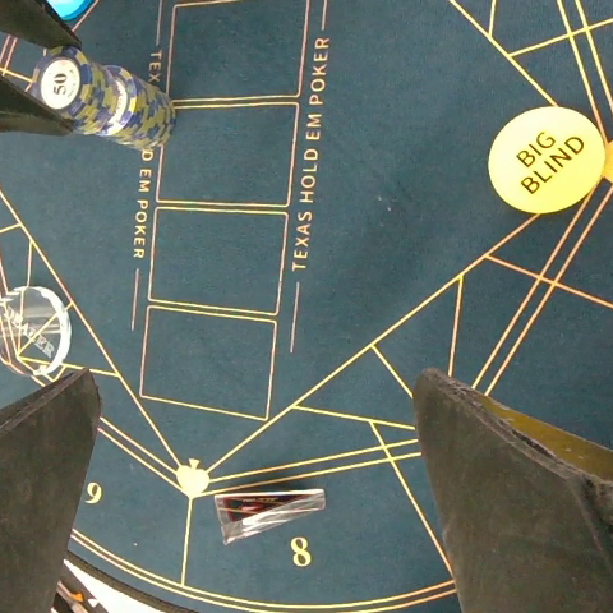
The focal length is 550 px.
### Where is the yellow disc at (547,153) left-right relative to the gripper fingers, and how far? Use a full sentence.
The lateral shift required before the jaws line up with the yellow disc at (547,153) is 14.0 cm right.

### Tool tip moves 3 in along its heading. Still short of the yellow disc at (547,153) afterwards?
yes

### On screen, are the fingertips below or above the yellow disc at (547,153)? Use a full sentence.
In the photo, the fingertips are below the yellow disc at (547,153).

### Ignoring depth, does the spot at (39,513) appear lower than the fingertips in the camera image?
Yes.

